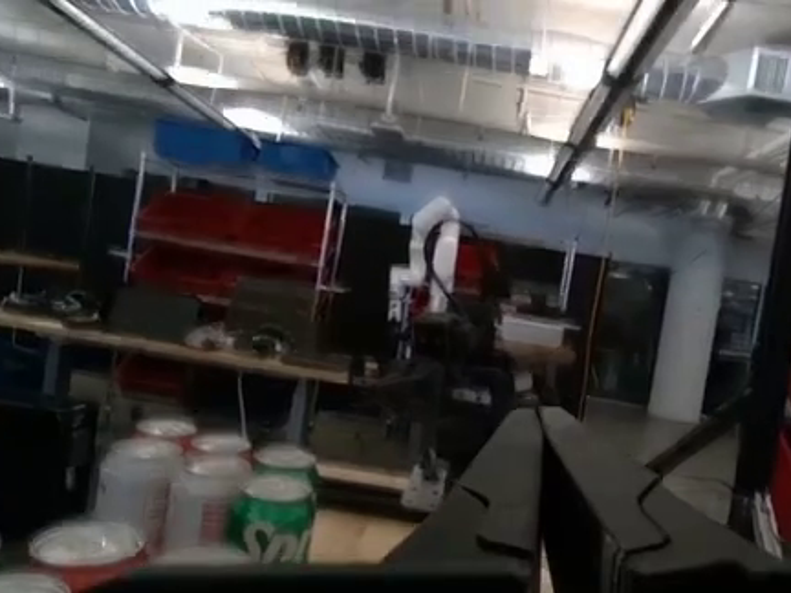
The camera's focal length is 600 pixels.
If the photo were rotated 90 degrees clockwise, would the green can at (271, 518) appear above or below the red can at (88, 551)?
(A) above (B) below
(B) below
If the red can at (88, 551) and the green can at (271, 518) were accidentally swapped, on which side of the red can at (88, 551) would the green can at (271, 518) then be, right or left?
(A) left (B) right
(A) left
If the silver can at (205, 487) is the target, is a leftward correction in the camera view the wrong move?
(A) yes (B) no
(B) no
To hold on to the silver can at (205, 487) for as long as possible while panning, which way should the camera go, right or left?
(A) right (B) left
(B) left
Would the red can at (88, 551) need a longer hook than the silver can at (205, 487) to pull it in to the camera?
(A) no (B) yes
(A) no
